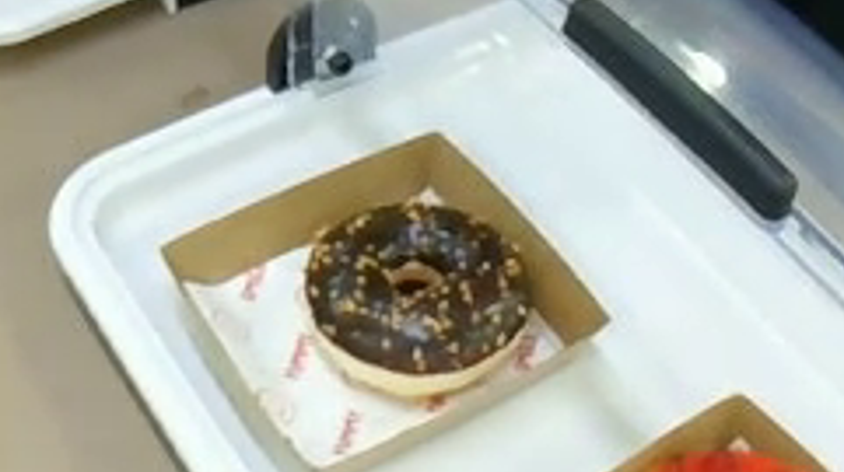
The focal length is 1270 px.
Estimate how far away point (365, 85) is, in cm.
60.5
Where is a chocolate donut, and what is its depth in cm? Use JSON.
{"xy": [414, 291], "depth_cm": 51.2}
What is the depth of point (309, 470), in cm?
47.4
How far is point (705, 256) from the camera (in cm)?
56.6
